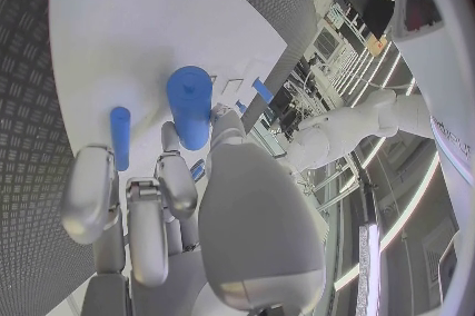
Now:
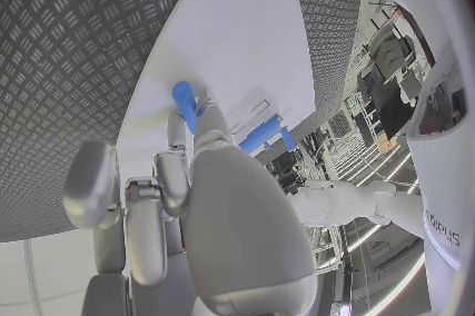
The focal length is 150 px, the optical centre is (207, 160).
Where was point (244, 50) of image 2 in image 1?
[150, 55]
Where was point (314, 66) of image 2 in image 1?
[258, 6]
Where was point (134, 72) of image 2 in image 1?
[66, 148]
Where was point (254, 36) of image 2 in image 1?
[151, 34]
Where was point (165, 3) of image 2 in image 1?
[49, 89]
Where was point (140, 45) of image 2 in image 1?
[56, 129]
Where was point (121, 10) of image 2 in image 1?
[25, 123]
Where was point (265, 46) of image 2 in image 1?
[173, 31]
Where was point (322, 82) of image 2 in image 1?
[280, 16]
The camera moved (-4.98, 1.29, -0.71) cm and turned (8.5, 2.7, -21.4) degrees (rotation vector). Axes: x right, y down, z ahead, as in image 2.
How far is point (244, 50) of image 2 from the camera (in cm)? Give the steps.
Same point in image 1: (150, 55)
Lens distortion: too large to triangulate
Estimated depth ≈ 10.1 cm
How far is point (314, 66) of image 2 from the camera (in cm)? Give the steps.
Same point in image 1: (258, 6)
Lens distortion: too large to triangulate
Estimated depth ≈ 15.8 cm
